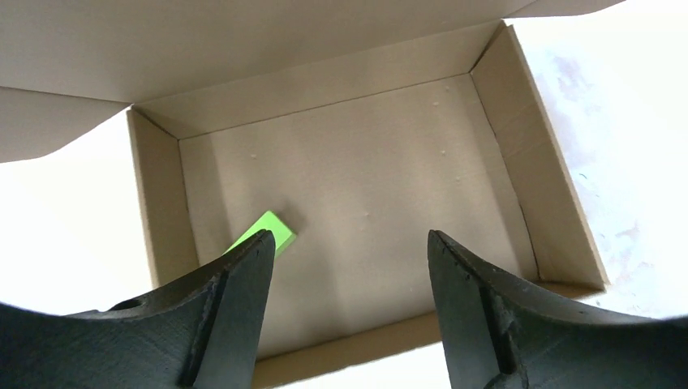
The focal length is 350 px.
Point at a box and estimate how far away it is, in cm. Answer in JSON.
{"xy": [347, 115], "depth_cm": 28.7}
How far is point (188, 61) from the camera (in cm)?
18.3
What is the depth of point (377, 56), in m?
0.236
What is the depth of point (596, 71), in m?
0.301
